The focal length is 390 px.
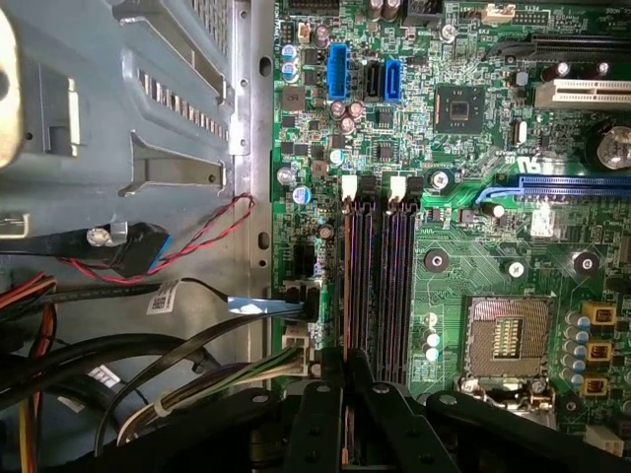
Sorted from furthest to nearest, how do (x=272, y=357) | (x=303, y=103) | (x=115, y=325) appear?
(x=115, y=325)
(x=303, y=103)
(x=272, y=357)

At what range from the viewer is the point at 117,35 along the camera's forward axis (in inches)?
2.98

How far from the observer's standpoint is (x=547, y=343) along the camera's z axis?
0.19m

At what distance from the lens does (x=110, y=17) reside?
7.3 cm

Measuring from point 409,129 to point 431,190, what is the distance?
0.100ft

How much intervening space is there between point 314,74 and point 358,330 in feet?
0.40

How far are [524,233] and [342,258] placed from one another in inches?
3.54

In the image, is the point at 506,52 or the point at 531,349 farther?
the point at 531,349

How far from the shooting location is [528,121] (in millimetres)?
182

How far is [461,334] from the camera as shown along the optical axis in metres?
0.19

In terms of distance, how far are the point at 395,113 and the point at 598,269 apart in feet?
0.42

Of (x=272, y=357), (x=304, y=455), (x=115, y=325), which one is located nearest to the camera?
(x=304, y=455)

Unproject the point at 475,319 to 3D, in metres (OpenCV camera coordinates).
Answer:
(0.079, 0.039, 0.192)

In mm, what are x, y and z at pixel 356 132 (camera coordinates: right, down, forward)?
(19, -50, 181)

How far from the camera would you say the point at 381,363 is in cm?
18.9

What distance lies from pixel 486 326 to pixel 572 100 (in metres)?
0.11

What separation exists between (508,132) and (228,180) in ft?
0.43

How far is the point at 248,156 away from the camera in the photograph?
192 millimetres

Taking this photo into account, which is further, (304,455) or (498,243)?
(498,243)

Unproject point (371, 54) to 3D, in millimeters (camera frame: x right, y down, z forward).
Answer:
(25, -84, 176)

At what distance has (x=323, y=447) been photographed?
0.08 meters

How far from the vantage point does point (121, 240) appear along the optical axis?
0.438 ft

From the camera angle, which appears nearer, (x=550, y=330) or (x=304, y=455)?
(x=304, y=455)
